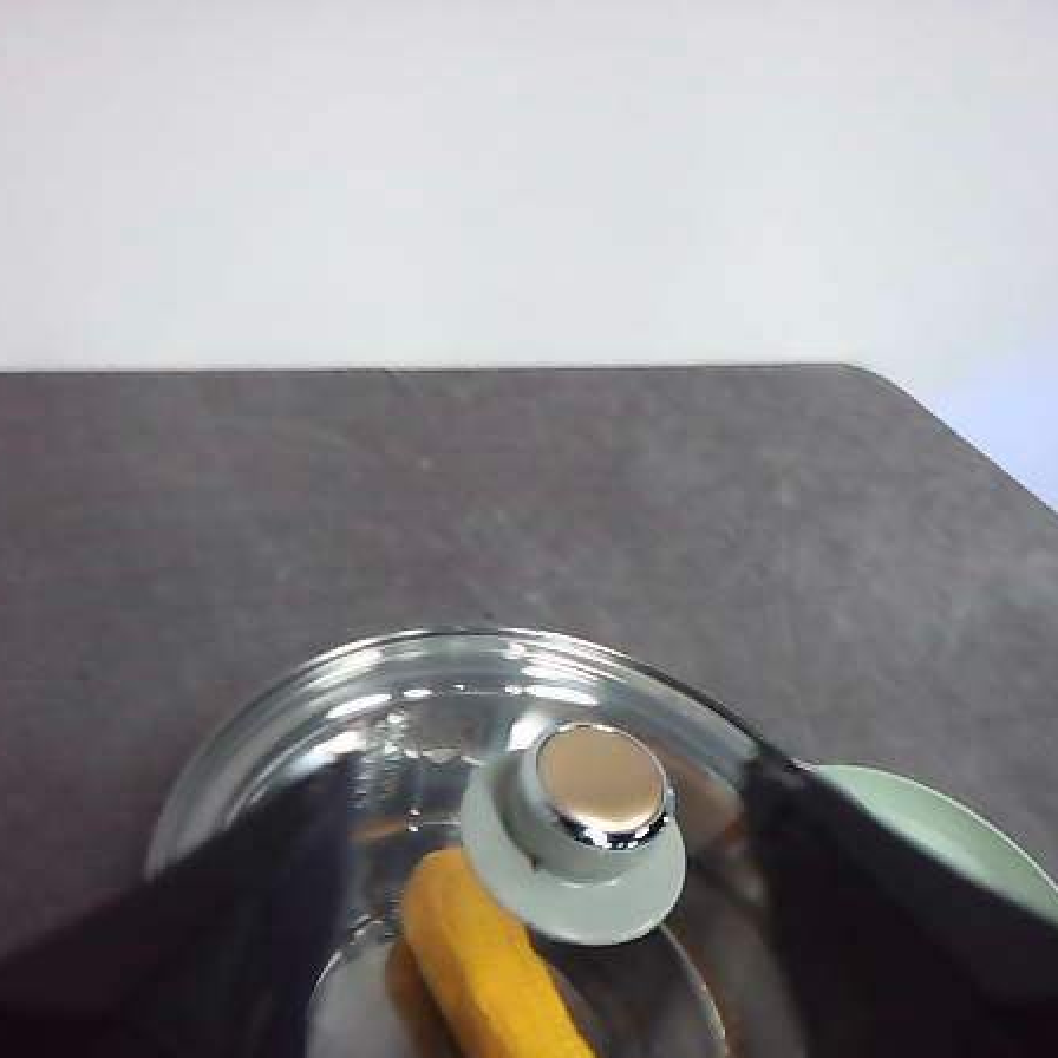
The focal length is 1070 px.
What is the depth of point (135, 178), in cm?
66.6
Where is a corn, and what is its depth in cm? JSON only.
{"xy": [501, 1007], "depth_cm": 32.7}
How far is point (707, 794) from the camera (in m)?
0.42
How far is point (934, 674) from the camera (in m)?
0.72
